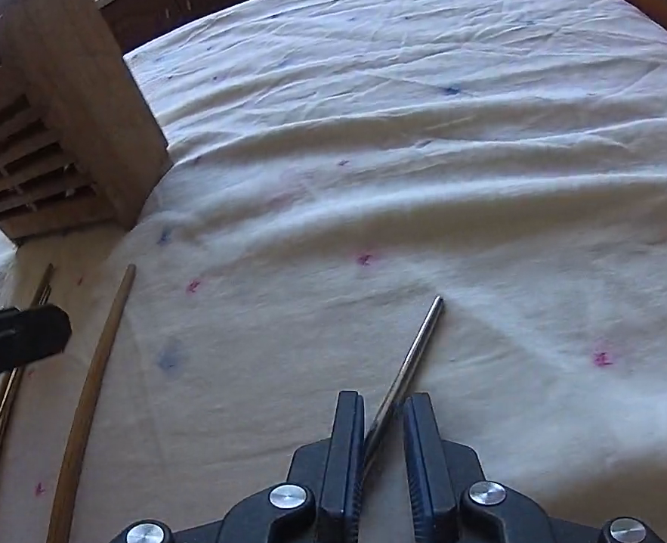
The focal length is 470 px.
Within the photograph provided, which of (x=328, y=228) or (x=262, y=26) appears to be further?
(x=262, y=26)

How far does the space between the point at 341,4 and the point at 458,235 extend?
313 mm

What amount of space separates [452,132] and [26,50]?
20.8 cm

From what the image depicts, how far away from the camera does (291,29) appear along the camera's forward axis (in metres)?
0.36

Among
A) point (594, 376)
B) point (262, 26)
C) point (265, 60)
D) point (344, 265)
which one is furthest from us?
point (262, 26)

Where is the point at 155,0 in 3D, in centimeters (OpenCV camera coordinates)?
(-53.1, -78.1, 111.3)

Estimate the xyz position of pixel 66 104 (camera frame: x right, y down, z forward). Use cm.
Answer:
(-13.5, -8.3, 19.5)

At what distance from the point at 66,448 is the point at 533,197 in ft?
0.70

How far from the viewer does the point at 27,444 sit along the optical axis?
0.558ft

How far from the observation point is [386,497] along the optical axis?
115 millimetres

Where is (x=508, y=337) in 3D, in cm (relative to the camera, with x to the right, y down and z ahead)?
(5.3, 2.0, 13.3)

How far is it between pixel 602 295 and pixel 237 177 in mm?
181

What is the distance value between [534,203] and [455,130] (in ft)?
0.20

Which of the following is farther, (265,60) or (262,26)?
(262,26)

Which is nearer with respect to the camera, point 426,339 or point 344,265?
point 426,339

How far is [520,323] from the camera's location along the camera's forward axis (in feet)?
0.44

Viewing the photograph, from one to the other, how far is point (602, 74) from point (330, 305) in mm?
187

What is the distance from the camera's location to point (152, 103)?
358mm

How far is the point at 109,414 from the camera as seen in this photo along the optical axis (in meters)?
0.17

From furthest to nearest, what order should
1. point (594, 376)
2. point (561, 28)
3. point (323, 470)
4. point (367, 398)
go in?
point (561, 28), point (367, 398), point (594, 376), point (323, 470)

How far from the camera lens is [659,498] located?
0.09 meters

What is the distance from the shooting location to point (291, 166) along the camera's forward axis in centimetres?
22.4

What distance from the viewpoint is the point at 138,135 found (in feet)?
0.81
